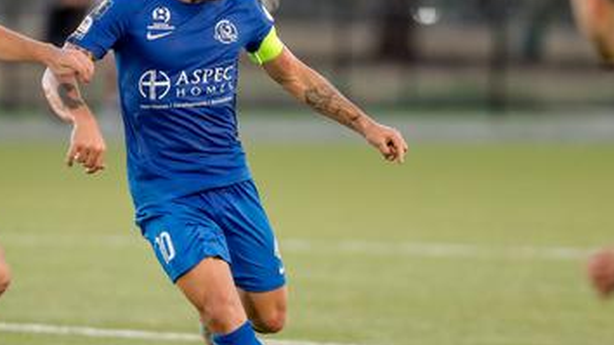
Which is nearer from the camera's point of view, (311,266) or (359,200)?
(311,266)

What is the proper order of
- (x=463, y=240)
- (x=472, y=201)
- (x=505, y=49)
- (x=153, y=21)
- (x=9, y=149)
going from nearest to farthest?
(x=153, y=21) < (x=463, y=240) < (x=472, y=201) < (x=9, y=149) < (x=505, y=49)

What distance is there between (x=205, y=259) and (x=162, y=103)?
1.00 m

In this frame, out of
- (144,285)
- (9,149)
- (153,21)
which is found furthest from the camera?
(9,149)

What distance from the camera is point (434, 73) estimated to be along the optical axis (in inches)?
2993

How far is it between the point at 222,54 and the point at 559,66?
202 feet

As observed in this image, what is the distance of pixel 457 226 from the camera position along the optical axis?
3389 centimetres

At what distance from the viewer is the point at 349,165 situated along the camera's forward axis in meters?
49.8

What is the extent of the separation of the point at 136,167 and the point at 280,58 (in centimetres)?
99

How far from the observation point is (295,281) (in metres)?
26.2

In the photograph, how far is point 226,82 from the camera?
16168mm

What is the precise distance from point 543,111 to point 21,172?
28790mm

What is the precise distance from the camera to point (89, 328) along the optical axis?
71.3ft

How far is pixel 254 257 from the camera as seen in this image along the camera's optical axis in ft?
52.3

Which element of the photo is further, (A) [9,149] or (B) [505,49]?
(B) [505,49]

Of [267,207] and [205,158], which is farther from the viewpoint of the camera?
[267,207]

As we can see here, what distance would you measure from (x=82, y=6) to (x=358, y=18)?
13.9 m

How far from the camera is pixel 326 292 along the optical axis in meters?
25.2

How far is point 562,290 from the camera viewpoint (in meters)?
25.5

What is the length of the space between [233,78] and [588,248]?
1445 centimetres

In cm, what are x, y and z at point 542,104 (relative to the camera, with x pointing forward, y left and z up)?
(7330, -448, 129)

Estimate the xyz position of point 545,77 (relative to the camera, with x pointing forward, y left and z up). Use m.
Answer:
(76.87, -4.76, 1.91)

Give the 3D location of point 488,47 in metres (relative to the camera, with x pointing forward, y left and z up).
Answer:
(73.16, -3.45, 2.37)
